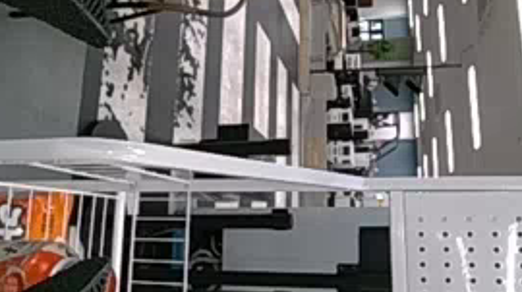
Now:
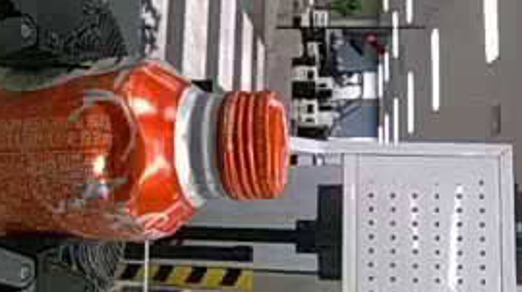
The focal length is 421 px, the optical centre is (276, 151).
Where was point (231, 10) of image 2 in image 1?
[265, 56]
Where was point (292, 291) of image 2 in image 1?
out of view
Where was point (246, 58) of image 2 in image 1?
[281, 102]
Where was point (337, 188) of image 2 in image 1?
[380, 229]
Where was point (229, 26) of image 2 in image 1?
[264, 71]
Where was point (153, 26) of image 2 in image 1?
[191, 74]
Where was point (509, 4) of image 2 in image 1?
out of view
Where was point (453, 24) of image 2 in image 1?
[490, 60]
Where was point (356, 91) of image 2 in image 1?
[392, 132]
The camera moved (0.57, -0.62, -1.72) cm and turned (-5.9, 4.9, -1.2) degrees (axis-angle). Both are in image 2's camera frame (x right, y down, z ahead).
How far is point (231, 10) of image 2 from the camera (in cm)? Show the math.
Same point in image 1: (265, 56)
Lens distortion: small
Without the rotation = (265, 56) rotated by (5.9, -4.9, 1.2) degrees = (230, 8)
Shift in y = 8 - 10 = -2 px, too small to triangulate
Estimated depth: about 465.0 cm
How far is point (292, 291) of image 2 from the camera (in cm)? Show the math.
Same point in image 1: out of view, so can't triangulate
Estimated depth: about 209.6 cm
